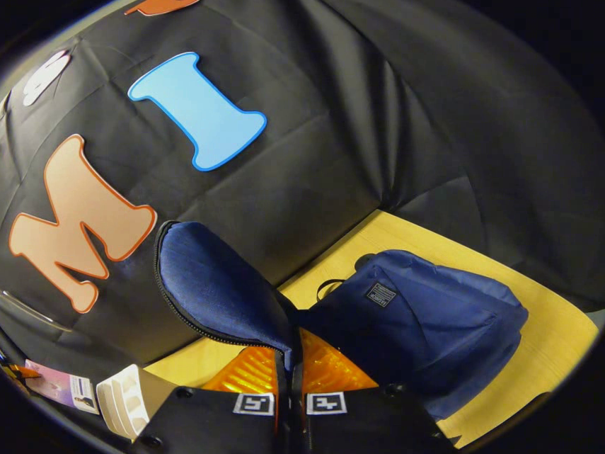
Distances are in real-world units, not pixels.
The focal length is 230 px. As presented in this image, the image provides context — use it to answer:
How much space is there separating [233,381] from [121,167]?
400mm

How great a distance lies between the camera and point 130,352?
41.6 centimetres

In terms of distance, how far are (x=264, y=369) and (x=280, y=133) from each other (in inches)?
15.17

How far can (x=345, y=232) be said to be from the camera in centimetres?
51.5

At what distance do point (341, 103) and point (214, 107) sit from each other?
24.0 cm

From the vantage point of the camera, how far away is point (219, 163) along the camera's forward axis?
346 mm

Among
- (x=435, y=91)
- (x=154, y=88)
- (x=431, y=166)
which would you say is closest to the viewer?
(x=154, y=88)

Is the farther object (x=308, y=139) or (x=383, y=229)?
(x=383, y=229)

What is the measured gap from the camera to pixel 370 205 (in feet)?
1.650

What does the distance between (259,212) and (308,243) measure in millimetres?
137

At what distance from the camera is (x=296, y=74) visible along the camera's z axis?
33.9 cm

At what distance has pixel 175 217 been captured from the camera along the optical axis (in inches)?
13.55

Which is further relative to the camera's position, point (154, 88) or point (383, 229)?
point (383, 229)

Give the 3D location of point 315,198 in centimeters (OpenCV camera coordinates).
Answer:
(2.5, -6.2, 43.6)

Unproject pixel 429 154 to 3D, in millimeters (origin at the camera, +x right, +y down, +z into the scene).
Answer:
(308, -201, 460)

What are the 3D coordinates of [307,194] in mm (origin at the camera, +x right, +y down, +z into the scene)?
(10, -70, 426)

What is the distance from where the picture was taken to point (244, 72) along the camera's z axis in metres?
0.312

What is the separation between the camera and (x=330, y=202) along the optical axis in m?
0.454

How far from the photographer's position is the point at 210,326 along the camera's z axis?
97mm

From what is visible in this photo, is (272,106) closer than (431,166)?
Yes

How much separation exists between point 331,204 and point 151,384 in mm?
537

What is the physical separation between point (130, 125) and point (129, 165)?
0.084 meters

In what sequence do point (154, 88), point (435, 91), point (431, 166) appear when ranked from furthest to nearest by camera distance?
point (431, 166) → point (435, 91) → point (154, 88)
